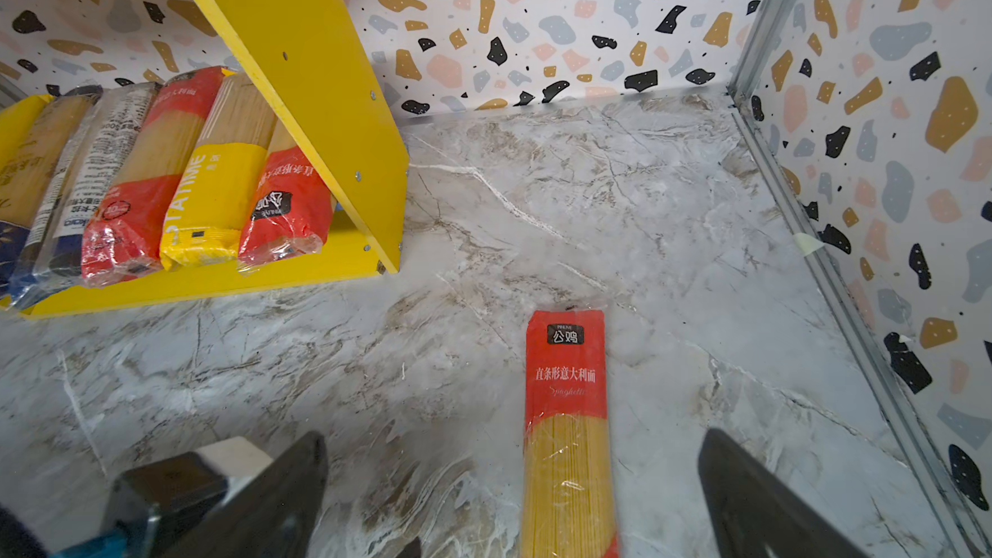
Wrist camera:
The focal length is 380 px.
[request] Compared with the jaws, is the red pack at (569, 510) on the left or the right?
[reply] Right.
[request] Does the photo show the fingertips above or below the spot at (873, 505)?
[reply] Above.
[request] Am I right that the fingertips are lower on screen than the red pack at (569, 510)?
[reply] No.
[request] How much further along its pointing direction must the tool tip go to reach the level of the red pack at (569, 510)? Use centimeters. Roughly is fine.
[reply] Approximately 13 centimetres.
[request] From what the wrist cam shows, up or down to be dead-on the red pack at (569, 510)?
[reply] Down.
